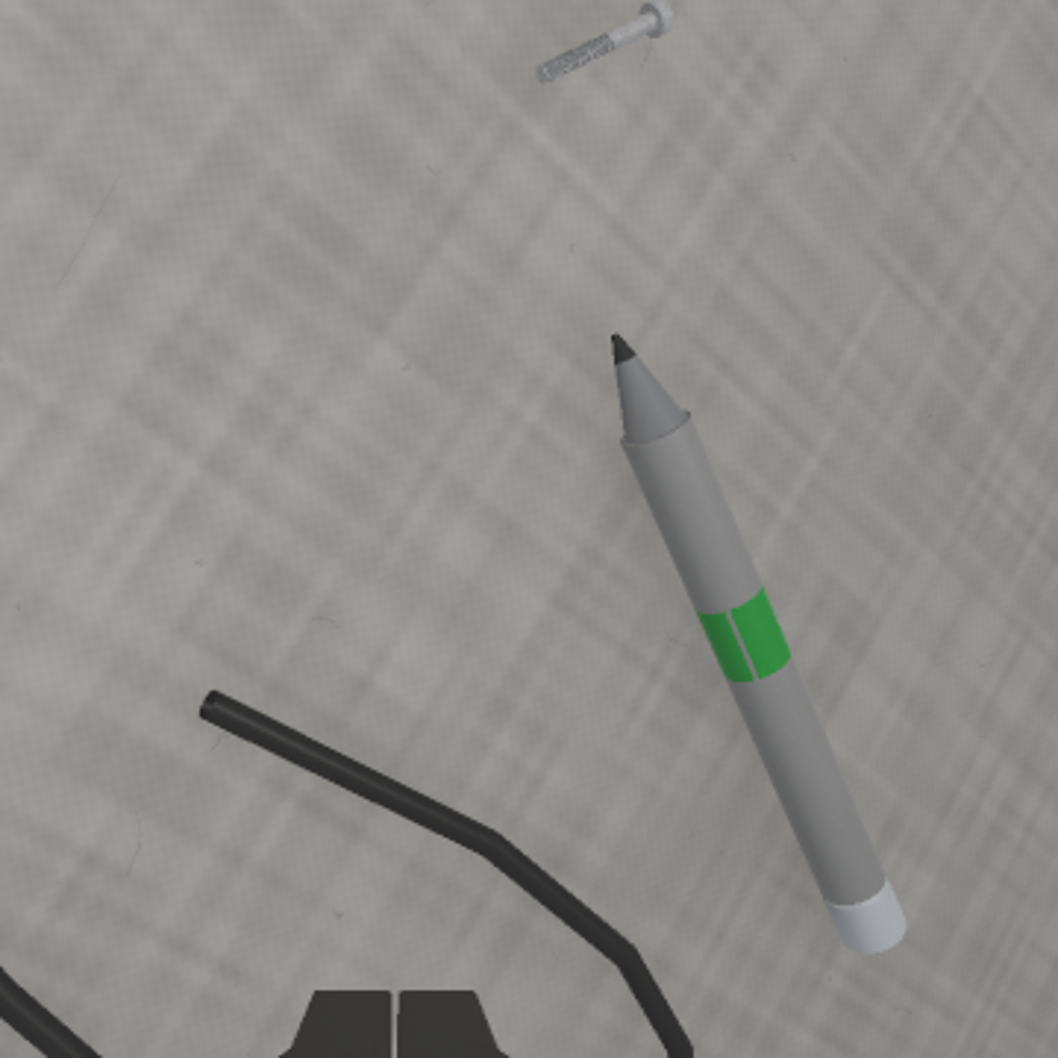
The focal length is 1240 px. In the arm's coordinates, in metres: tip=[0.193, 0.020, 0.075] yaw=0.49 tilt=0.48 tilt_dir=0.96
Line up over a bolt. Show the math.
Bolt: pixel (612, 39)
Going straight down, the gripper lands at: (272, 906)
Gap right in the image: about 0.056 m
Gap up in the image: about 0.135 m
Image right, in the arm's axes = (cos(yaw), sin(yaw)) = (cos(0.49), sin(0.49)) = (0.882, 0.471)
Image up, in the arm's axes = (-sin(yaw), cos(yaw)) = (-0.471, 0.882)
Move = gap right * image right + gap up * image up = 0.056 * (0.882, 0.471) + 0.135 * (-0.471, 0.882) = (-0.014, 0.145) m
Target = tip + move = (0.193, 0.020) + (-0.014, 0.145) = (0.179, 0.165) m
Distance to move = sqrt((-0.014)^2 + 0.145^2) = 0.146 m
Lined up already (within 0.02 m)? 0.146 >= 0.02, so no
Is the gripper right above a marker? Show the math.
Marker: pixel (753, 656)
Going straight down, the gripper lands at: (272, 906)
Gap right in the image: about 0.082 m
Gap up in the image: about 0.035 m
Image right, in the arm's axes = (cos(yaw), sin(yaw)) = (cos(0.49), sin(0.49)) = (0.882, 0.471)
Image up, in the arm's axes = (-sin(yaw), cos(yaw)) = (-0.471, 0.882)
Move = gap right * image right + gap up * image up = 0.082 * (0.882, 0.471) + 0.035 * (-0.471, 0.882) = (0.056, 0.069) m
Target = tip + move = (0.193, 0.020) + (0.056, 0.069) = (0.249, 0.089) m
Distance to move = sqrt(0.056^2 + 0.069^2) = 0.089 m
Lined up (within 0.02 m)? 0.089 >= 0.02, so no
